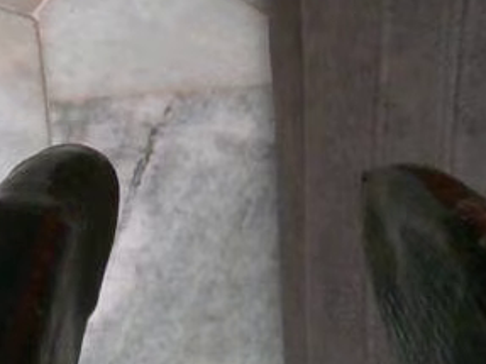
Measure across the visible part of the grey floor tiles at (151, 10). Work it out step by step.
Real size ≈ 21.0 cm
Opposite edges: (37, 16), (249, 5)
Size in the image = √((249 - 37)² + (16 - 5)²) = 212 px
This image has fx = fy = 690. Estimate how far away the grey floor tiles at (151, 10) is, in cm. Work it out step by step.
Depth = focal length × real size / size in the image = 690 × 21.0 / 212 = 68.3 cm
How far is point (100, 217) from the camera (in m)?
0.091
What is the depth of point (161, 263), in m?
0.687
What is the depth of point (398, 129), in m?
0.326
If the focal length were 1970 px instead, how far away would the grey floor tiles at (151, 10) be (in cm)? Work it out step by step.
Depth = focal length × real size / size in the image = 1970 × 21.0 / 212 = 195.1 cm
